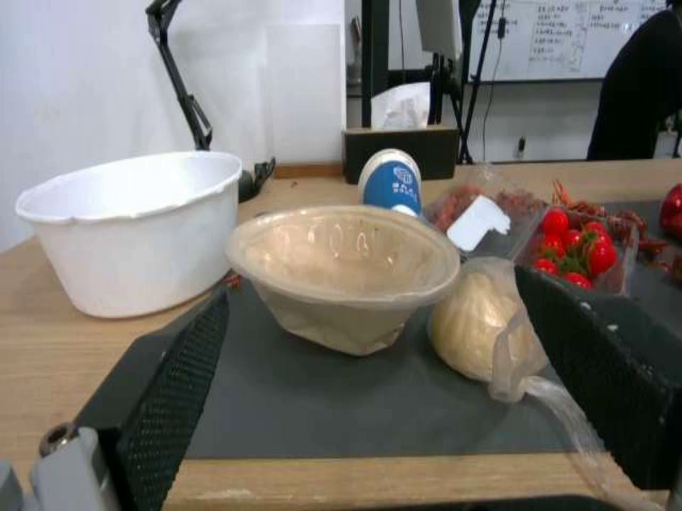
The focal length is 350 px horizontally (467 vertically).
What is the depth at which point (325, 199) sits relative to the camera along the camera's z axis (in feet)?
2.061

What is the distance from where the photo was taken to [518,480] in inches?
7.79

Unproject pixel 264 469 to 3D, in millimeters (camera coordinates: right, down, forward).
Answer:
(-45, 97, 210)

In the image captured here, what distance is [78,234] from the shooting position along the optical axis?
30.1cm

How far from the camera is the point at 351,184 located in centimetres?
69.5

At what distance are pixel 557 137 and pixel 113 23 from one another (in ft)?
9.908

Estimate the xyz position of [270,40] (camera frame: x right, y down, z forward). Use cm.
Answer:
(-13.2, -31.5, 66.5)

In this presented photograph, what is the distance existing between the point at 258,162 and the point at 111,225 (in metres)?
0.516

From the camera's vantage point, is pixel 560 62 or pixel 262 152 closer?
pixel 262 152

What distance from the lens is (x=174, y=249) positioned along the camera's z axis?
1.112 feet

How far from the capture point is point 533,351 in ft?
0.763

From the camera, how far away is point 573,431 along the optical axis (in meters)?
0.219

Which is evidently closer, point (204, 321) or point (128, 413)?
point (128, 413)

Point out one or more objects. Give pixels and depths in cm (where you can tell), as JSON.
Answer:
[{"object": "clear-wrapped beige ball", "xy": [477, 327]}, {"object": "beige bowl", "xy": [341, 270], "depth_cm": 34.6}, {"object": "blue-and-white paper cup", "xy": [391, 180], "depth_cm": 42.2}]

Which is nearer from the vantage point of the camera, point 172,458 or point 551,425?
point 172,458

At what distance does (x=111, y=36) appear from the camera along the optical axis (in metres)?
0.714

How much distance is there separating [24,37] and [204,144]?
45.5 cm

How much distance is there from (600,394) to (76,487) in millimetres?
112
